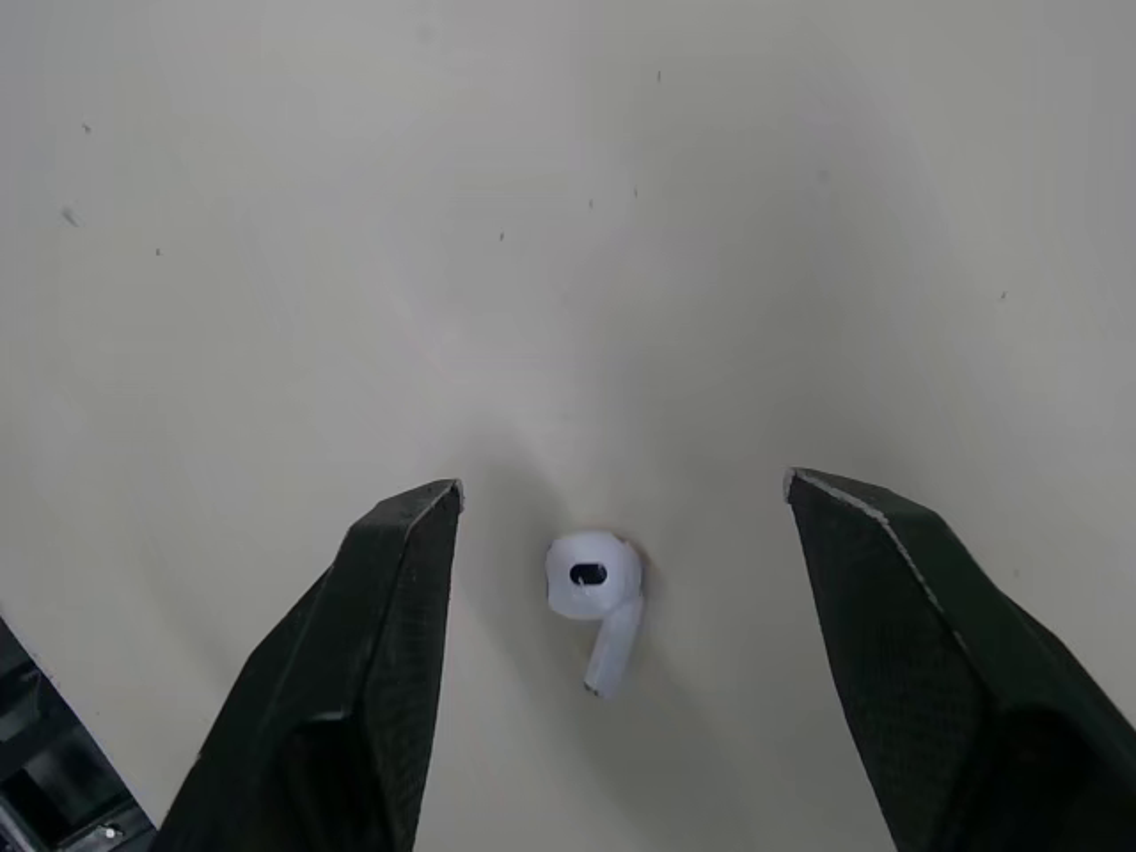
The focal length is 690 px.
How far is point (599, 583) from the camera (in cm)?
12.6
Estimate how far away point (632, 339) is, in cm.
12.5
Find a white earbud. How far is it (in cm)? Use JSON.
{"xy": [593, 568], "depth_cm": 12.8}
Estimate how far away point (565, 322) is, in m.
0.125
